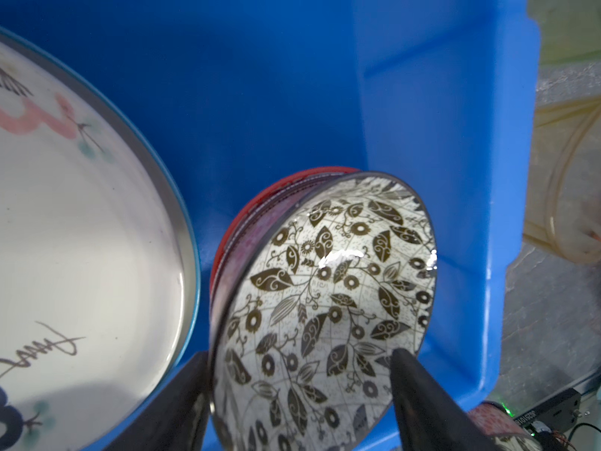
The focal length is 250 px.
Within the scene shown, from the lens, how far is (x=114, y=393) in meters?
0.138

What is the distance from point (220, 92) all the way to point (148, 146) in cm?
5.8

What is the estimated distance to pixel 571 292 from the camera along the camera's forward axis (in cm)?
30.7

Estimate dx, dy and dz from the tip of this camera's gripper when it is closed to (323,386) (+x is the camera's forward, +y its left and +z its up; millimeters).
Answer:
(38, -14, -28)

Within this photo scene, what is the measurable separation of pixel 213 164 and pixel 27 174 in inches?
3.26

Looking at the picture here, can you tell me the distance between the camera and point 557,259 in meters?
0.284

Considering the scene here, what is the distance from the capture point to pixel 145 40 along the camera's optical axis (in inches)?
5.21

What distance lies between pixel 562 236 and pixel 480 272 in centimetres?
5.5

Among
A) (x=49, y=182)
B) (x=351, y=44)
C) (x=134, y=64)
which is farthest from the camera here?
(x=351, y=44)

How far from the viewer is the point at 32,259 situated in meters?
0.120

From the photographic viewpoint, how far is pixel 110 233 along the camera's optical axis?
120mm

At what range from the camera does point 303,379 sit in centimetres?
13.2

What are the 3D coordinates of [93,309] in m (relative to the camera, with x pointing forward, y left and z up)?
(0.131, 0.108, -0.041)

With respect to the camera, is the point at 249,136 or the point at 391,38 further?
the point at 249,136

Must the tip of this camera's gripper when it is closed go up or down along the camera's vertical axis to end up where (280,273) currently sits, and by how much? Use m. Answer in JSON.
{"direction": "up", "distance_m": 0.026}

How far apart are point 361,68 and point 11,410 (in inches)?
10.47

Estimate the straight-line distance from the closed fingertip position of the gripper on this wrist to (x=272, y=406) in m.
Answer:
0.035

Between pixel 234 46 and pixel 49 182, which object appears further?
pixel 234 46

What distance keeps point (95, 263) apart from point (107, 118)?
0.066 metres

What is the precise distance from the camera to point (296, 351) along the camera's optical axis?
5.43 inches

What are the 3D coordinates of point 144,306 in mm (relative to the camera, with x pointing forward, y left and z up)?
(130, 80, -39)

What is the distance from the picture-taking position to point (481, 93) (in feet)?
0.308

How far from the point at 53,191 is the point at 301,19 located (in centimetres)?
15.4

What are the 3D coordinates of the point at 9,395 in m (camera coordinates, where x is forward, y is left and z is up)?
(0.133, 0.153, -0.083)

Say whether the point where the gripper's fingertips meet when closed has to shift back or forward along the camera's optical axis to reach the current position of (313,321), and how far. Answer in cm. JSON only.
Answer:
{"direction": "forward", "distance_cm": 5.2}

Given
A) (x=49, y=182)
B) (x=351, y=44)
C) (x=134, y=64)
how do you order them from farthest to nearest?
(x=351, y=44) > (x=134, y=64) > (x=49, y=182)
